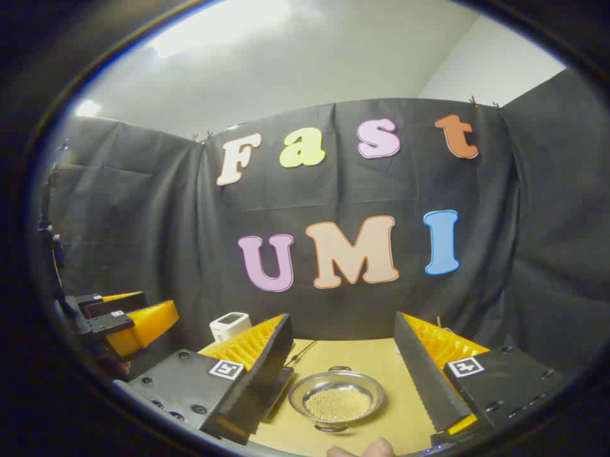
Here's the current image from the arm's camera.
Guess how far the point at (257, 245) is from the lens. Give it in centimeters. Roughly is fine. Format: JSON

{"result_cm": 98}

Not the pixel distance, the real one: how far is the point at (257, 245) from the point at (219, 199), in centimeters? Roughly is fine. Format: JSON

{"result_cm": 40}

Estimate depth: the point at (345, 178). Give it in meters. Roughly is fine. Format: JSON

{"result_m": 0.88}

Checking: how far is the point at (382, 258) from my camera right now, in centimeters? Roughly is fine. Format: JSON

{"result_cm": 80}

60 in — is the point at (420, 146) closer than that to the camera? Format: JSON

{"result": true}

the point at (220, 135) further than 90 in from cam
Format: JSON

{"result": false}

